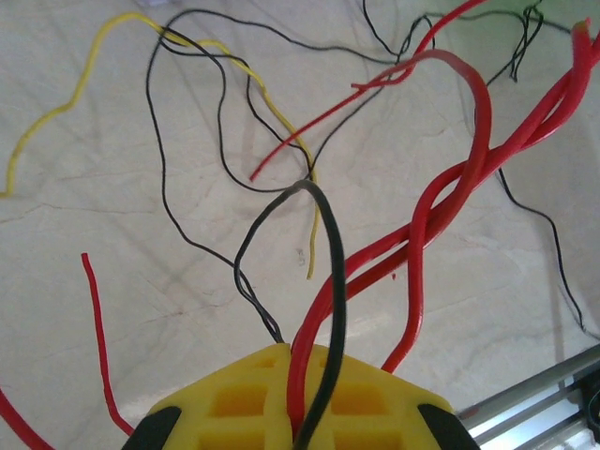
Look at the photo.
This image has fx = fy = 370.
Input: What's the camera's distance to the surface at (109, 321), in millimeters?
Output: 223 mm
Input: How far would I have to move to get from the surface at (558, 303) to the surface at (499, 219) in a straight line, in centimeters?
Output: 10.9 cm
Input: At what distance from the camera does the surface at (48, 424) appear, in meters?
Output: 0.213 m
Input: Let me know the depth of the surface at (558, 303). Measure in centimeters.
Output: 34.7 cm
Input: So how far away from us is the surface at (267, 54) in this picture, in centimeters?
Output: 25.3 cm
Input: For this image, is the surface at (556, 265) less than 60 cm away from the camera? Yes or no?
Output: yes
